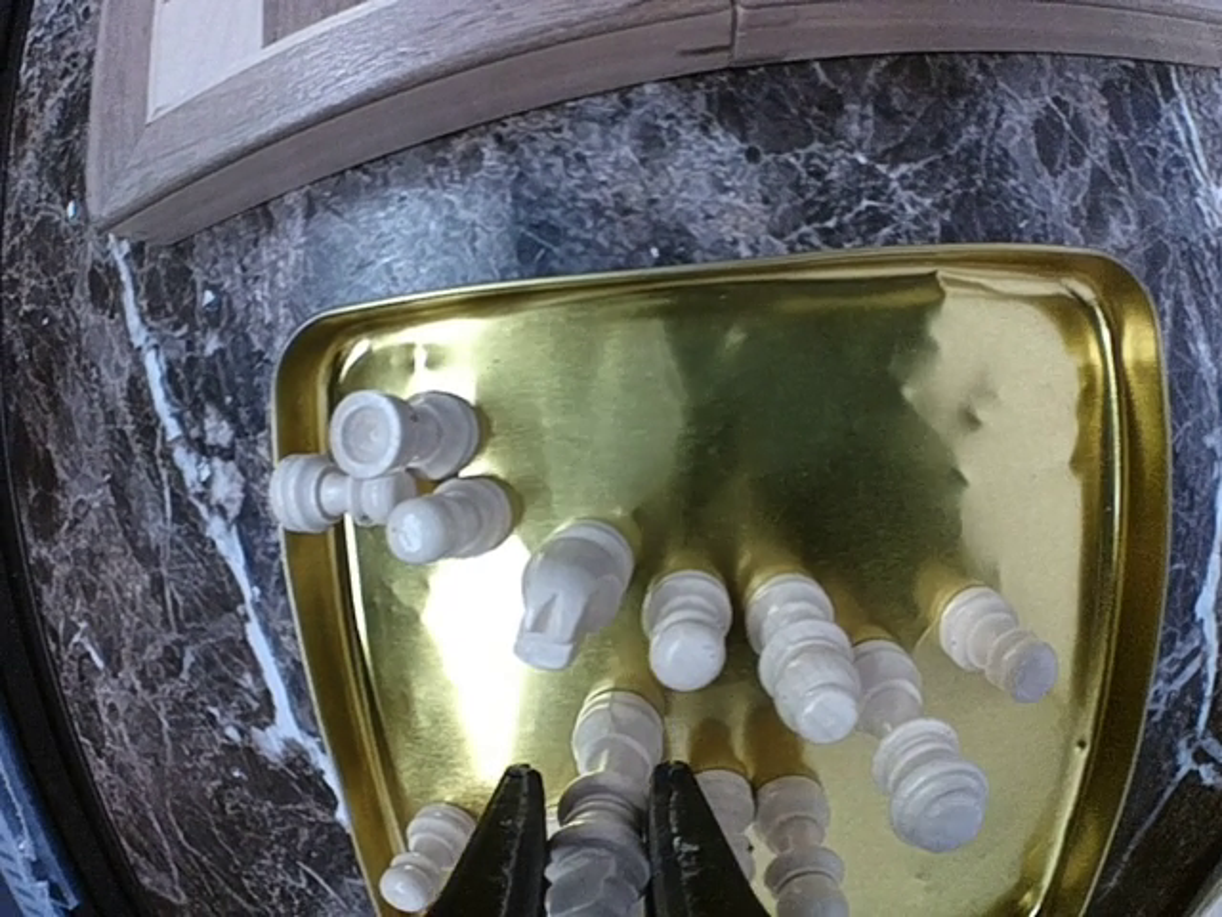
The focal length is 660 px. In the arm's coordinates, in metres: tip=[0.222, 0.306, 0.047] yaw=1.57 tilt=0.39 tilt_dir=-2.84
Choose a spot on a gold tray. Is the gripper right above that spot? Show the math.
Gold tray: pixel (892, 409)
Where the gripper would land: (609, 734)
Offset right in the image ≈ 0.052 m
Offset up in the image ≈ 0.059 m
Image right, in the arm's axes = (cos(yaw), sin(yaw)) = (cos(1.57), sin(1.57)) = (0.001, 1.000)
Image up, in the arm's axes = (-sin(yaw), cos(yaw)) = (-1.000, 0.001)
Move = offset right · image right + offset up · image up = 0.052 · (0.001, 1.000) + 0.059 · (-1.000, 0.001) = (-0.059, 0.052) m
New position = tip + move = (0.222, 0.306) + (-0.059, 0.052) = (0.163, 0.358) m
Distance to move = √((-0.059)² + 0.052²) = 0.079 m
Lined up (within 0.02 m)? 0.079 ≥ 0.02, so no
